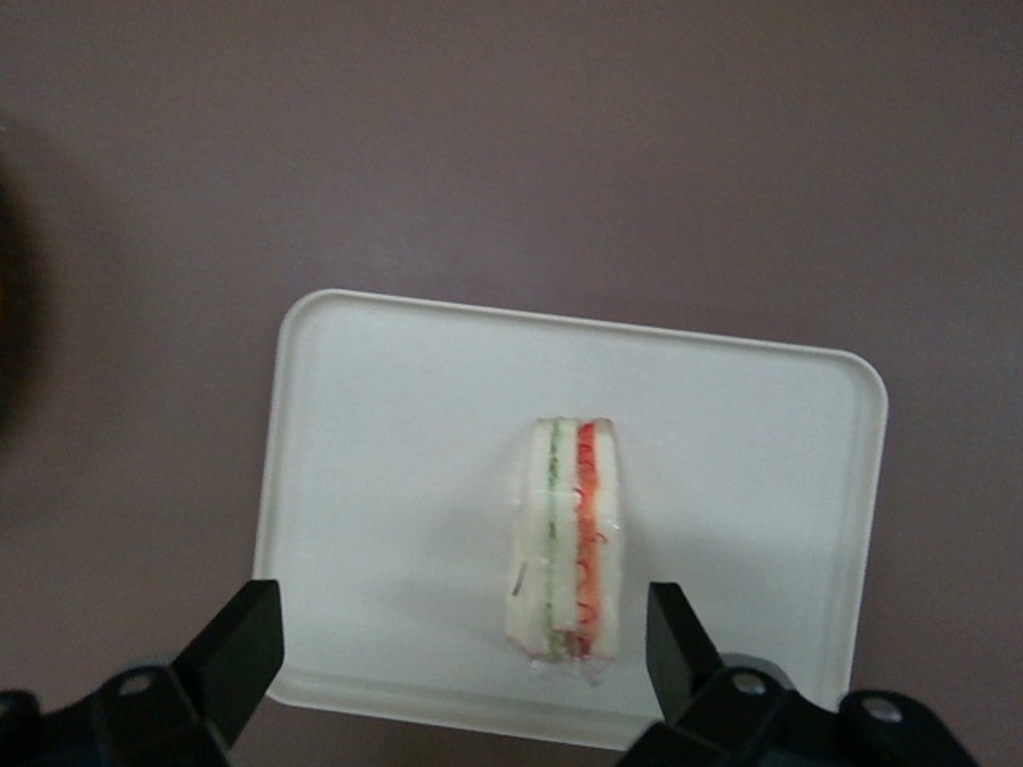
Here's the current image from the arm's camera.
- Tell me the width of the sandwich located at x=568, y=544 in the real world.
(A) 12.8 centimetres (B) 26.9 centimetres (C) 56.4 centimetres (D) 6.1 centimetres
- D
- longest dimension the sandwich located at x=568, y=544
(A) 22.9 centimetres (B) 8.9 centimetres (C) 14.3 centimetres
- C
- What's the camera's distance to the sandwich located at x=568, y=544?
(A) 57.1 centimetres (B) 19.0 centimetres (C) 11.0 centimetres (D) 32.9 centimetres
- D
